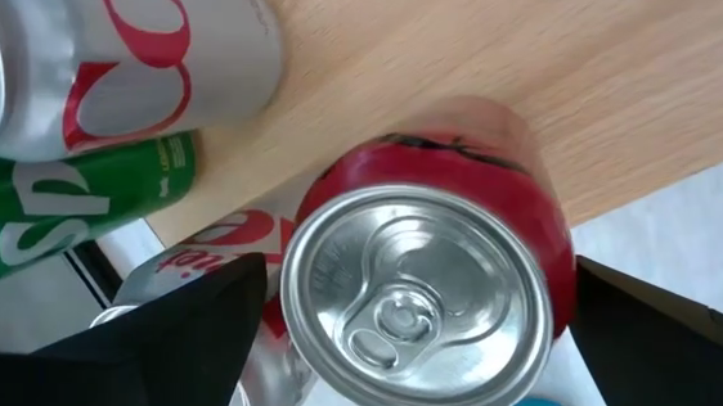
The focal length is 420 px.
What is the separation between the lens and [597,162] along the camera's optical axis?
0.170 m

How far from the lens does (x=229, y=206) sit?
0.791ft

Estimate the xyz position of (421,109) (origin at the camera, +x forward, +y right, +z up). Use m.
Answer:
(0.188, 0.027, 0.042)

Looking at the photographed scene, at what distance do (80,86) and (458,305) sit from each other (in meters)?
0.107

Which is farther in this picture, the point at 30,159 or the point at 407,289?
the point at 30,159

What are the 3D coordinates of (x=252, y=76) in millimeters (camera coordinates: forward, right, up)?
(178, -46, 54)

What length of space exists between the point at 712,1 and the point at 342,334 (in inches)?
6.72

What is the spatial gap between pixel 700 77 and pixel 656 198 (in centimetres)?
7.8

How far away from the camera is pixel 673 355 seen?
7.2cm

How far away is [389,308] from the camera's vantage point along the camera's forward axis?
0.262 feet

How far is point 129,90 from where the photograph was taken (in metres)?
0.121

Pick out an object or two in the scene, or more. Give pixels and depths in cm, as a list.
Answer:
- red cola can (423, 306): 7.7 cm

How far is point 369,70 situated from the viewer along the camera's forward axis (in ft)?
0.625

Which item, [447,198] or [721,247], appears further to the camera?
[721,247]

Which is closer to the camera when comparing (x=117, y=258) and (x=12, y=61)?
(x=12, y=61)

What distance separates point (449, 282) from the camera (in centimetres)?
7.5

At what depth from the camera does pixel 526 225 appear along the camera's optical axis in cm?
7.1
